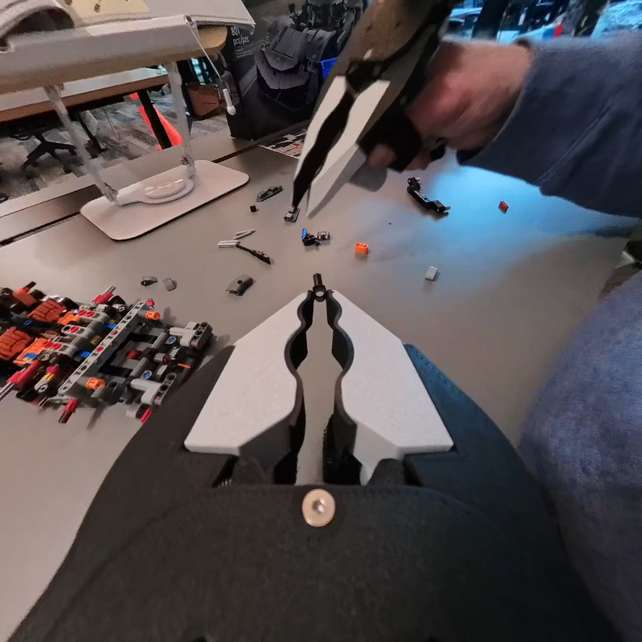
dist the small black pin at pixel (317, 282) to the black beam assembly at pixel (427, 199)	27.9 cm.
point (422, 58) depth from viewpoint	16.8 cm.
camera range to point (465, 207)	34.1 cm.
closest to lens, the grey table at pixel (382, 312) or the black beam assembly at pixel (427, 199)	The grey table.
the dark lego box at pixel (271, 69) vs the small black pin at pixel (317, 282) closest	The small black pin.
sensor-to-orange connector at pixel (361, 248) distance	29.3 cm.
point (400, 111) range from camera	18.3 cm.
